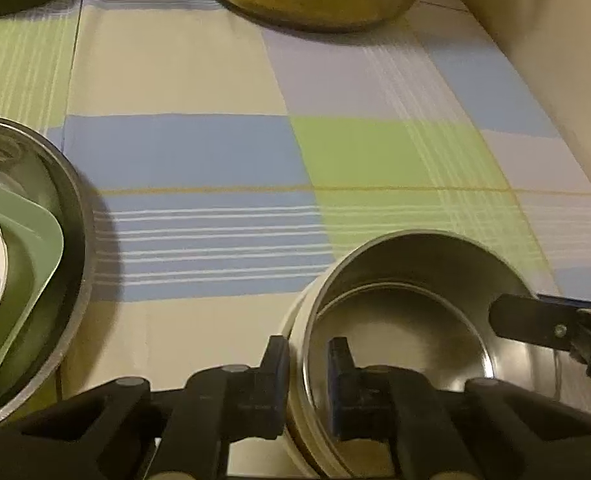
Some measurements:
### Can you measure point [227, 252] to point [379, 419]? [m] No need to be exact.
Approximately 0.20 m

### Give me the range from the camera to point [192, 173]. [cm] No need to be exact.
Approximately 32 cm

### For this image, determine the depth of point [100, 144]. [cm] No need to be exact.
Approximately 31 cm

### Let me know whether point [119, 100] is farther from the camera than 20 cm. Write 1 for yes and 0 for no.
1

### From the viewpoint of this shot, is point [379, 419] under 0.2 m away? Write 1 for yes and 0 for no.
1

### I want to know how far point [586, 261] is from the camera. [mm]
Approximately 357 mm

